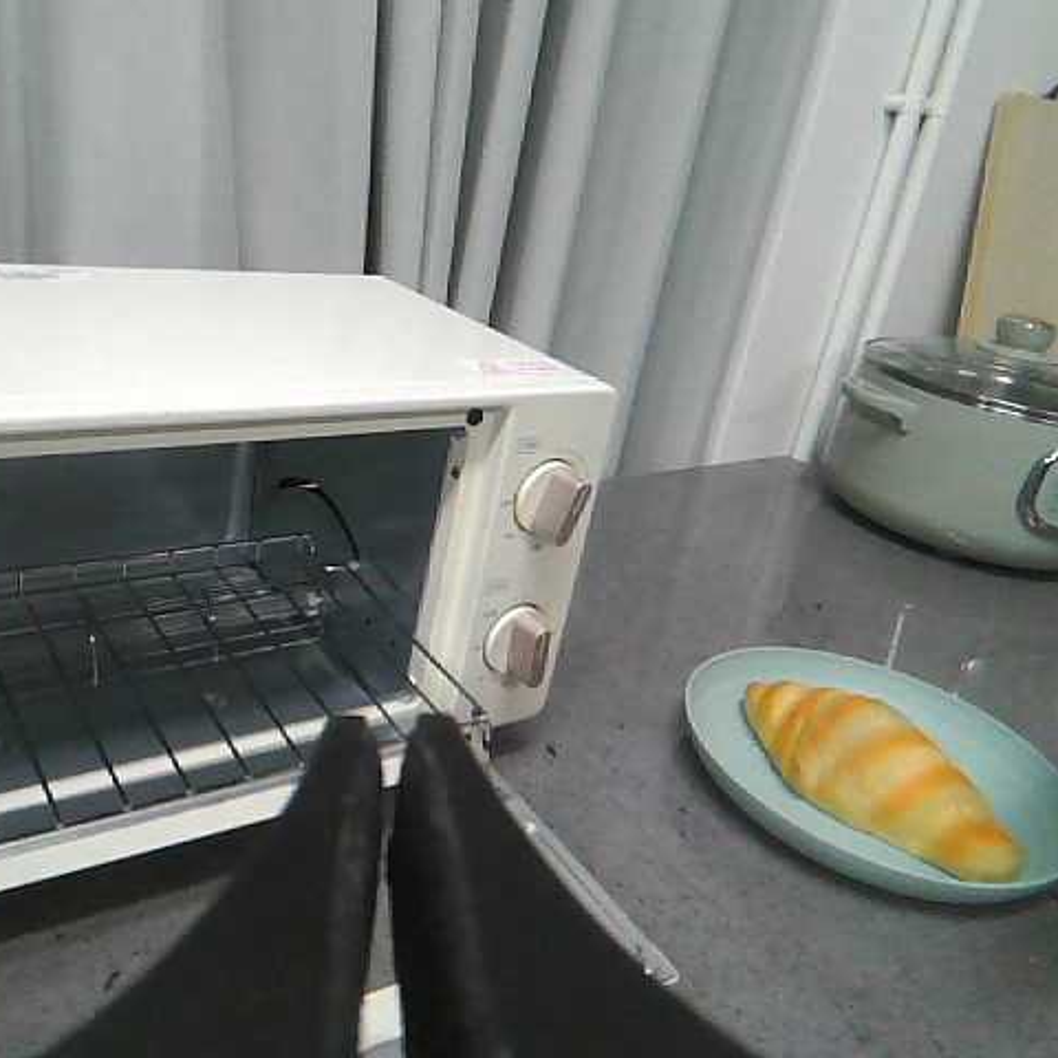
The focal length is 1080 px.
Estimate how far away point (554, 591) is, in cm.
50.9
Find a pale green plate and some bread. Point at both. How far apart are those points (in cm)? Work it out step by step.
Pale green plate: at (1034, 799), depth ≈ 58.7 cm
Bread: at (847, 750), depth ≈ 55.4 cm
Offset across the image ≈ 11.8 cm
Depth offset = 58.7 − 55.4 = 3.3 cm
Distance = √(offset across the image² + depth offset²) = √(11.8² + 3.3²) = 12.3 cm
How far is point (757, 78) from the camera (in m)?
0.893
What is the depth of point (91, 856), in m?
0.402
